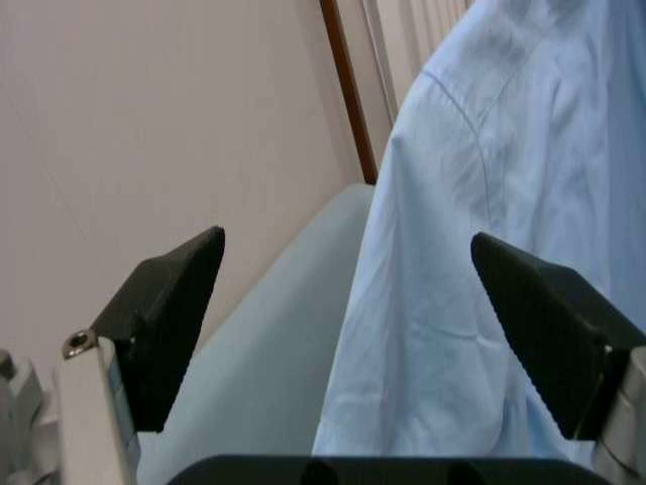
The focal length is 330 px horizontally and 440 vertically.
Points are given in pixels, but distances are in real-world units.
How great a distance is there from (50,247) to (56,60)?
0.686 feet

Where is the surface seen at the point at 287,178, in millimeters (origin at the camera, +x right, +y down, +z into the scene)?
(-86, -135, 880)

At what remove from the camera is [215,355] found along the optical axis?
1.976 feet

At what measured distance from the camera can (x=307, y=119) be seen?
3.155 ft

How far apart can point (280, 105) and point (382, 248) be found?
28.50 inches

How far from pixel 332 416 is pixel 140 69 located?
0.584 meters

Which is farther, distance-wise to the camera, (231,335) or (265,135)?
(265,135)

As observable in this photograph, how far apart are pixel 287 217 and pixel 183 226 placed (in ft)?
0.978

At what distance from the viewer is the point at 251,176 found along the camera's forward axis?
781mm

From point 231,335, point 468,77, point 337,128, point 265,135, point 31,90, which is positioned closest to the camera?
point 468,77

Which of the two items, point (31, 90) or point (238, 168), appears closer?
point (31, 90)

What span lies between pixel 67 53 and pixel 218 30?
1.017 feet

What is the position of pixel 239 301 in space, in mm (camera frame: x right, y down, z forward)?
(-178, 94, 733)

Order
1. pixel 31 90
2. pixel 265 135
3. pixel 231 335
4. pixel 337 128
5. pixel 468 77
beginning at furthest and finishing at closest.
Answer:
pixel 337 128, pixel 265 135, pixel 231 335, pixel 31 90, pixel 468 77

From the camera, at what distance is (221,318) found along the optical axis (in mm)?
693

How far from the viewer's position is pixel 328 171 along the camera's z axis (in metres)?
1.034

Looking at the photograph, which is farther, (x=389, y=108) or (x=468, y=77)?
(x=389, y=108)

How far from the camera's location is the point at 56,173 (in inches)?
18.82

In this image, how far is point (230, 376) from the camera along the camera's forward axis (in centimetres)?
57.0

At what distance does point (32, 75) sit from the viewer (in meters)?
0.463

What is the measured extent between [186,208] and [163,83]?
18.1 centimetres

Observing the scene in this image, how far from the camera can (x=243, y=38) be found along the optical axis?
0.782m

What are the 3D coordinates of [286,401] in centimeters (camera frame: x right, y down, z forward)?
(-6.5, 23.0, 64.4)
